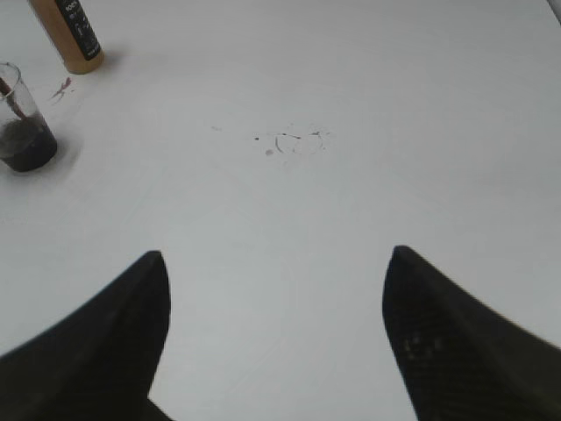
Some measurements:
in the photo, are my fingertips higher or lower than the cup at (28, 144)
lower
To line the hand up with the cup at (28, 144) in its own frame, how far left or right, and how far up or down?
left: 9.5 inches, down: 2.3 inches
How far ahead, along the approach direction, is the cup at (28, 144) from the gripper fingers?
12.6 inches
